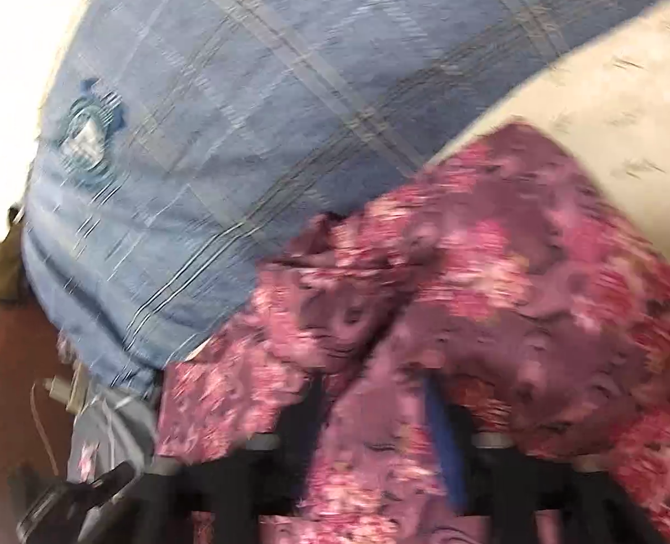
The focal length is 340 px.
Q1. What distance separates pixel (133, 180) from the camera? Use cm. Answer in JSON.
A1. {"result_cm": 31.0}

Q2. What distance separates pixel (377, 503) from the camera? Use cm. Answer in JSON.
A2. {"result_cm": 11.7}

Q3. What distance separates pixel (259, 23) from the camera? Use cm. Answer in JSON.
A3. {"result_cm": 20.9}

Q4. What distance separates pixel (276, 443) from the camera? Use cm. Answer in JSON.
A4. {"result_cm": 8.6}

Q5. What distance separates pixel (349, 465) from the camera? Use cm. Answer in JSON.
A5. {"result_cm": 13.8}

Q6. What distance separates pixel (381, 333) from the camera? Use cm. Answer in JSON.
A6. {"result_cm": 17.0}

